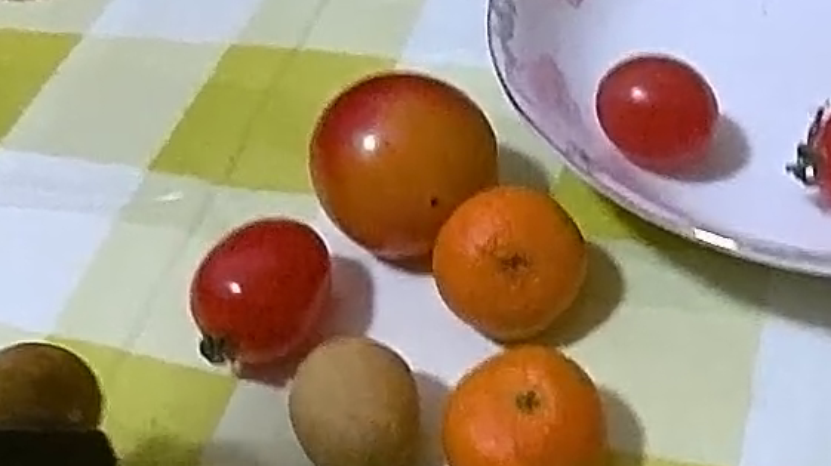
true width of the larger red tomato at (x=405, y=150) ... 0.041 meters
width of the red cherry tomato at (x=257, y=296) ... 0.032 meters
